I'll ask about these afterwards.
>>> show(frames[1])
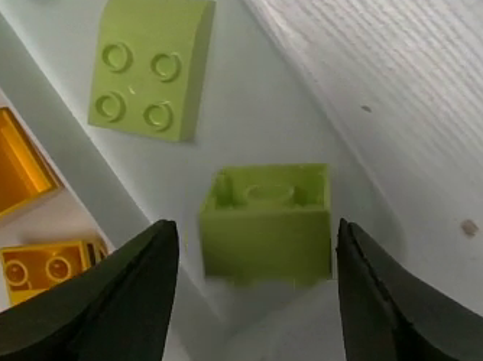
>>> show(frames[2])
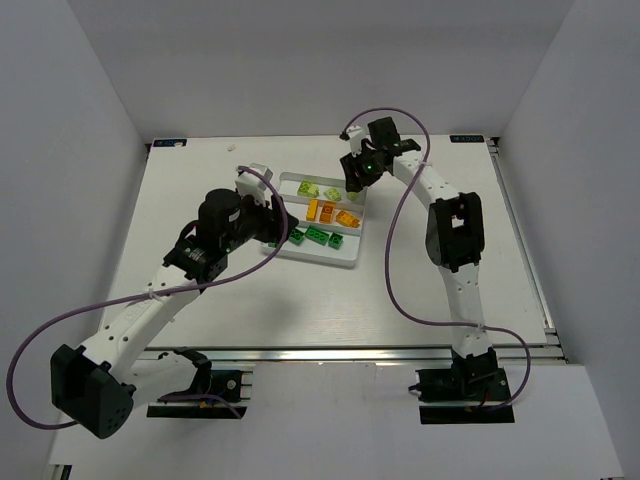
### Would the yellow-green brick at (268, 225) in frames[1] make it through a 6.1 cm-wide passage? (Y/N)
Y.

